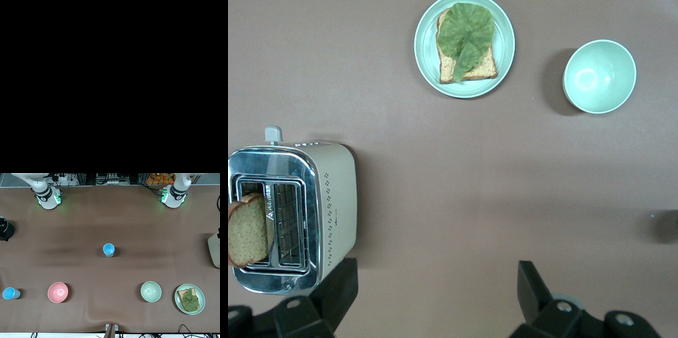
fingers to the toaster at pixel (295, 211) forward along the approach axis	0.29 m.
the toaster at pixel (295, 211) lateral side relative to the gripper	Left.
